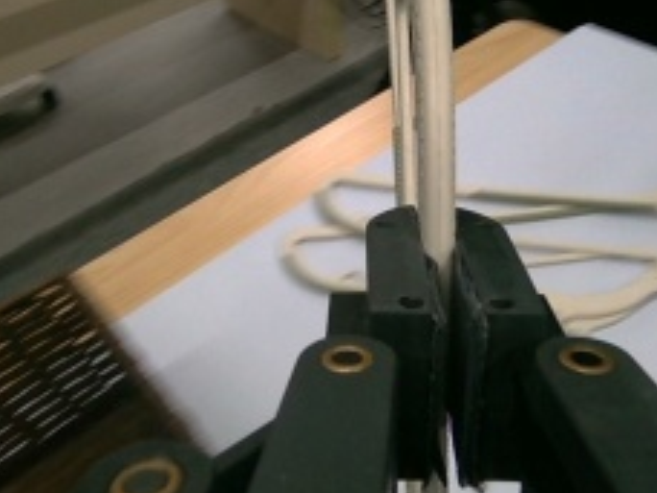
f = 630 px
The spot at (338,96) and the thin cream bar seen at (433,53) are 1.77 meters apart.
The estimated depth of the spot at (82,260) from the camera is 1.48 meters.
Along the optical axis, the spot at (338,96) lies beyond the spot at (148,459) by 1.75 meters.
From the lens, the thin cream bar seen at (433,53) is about 0.09 meters away.
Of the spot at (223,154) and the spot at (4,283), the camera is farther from the spot at (223,154).
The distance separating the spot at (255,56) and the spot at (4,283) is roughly 0.97 meters.
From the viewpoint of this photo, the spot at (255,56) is 1.94 meters away.
